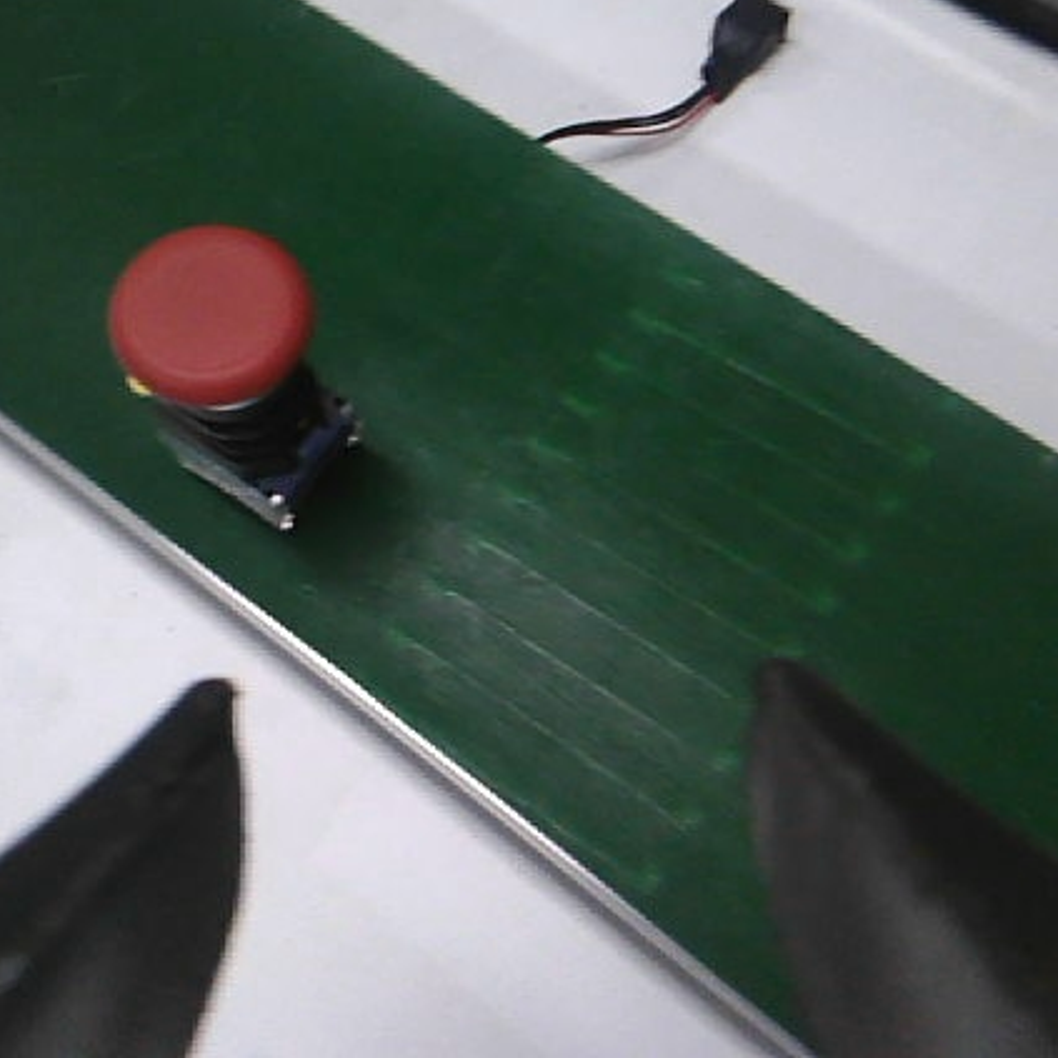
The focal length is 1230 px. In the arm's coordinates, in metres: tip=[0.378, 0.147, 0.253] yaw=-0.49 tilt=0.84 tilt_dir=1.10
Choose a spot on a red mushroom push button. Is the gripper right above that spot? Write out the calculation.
Red mushroom push button: pixel (211, 308)
Where the gripper would land: (538, 966)
Offset right in the image ≈ -0.057 m
Offset up in the image ≈ 0.101 m
Image right, in the arm's axes = (cos(yaw), sin(yaw)) = (cos(-0.49), sin(-0.49)) = (0.882, -0.471)
Image up, in the arm's axes = (-sin(yaw), cos(yaw)) = (0.471, 0.882)
Move = offset right * image right + offset up * image up = -0.057 * (0.882, -0.471) + 0.101 * (0.471, 0.882) = (-0.003, 0.116) m
Target = tip + move = (0.378, 0.147) + (-0.003, 0.116) = (0.375, 0.263) m
Length of the move = sqrt((-0.003)^2 + 0.116^2) = 0.116 m
Lined up (within 0.02 m)? 0.116 >= 0.02, so no
